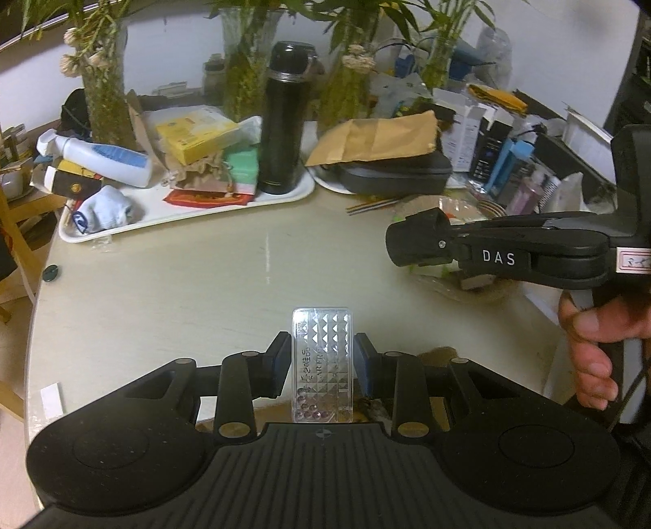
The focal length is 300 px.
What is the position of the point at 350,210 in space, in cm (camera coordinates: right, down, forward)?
(4.3, -9.7, 47.8)

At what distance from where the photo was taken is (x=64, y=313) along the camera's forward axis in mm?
271

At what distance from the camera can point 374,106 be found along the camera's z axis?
67.0 cm

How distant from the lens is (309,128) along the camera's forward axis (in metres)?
0.66

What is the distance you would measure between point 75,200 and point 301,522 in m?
0.55

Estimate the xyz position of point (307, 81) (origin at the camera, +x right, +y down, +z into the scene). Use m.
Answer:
(-0.021, -0.256, 0.351)

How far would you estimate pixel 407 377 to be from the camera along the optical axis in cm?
8.6

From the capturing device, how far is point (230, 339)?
0.30 m

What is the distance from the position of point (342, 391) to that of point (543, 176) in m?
0.61

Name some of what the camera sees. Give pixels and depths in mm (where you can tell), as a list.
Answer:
- tabletop [183, 285]: 335 mm
- clear studded case [323, 358]

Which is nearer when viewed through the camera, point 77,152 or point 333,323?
point 333,323

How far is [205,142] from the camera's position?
1.214 feet

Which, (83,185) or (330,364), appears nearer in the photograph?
(330,364)

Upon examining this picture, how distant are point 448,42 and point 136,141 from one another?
0.71 metres

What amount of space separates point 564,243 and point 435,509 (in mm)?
122

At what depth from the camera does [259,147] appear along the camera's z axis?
0.43 metres

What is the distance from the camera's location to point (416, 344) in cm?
33.7

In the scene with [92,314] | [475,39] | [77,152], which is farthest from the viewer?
[475,39]
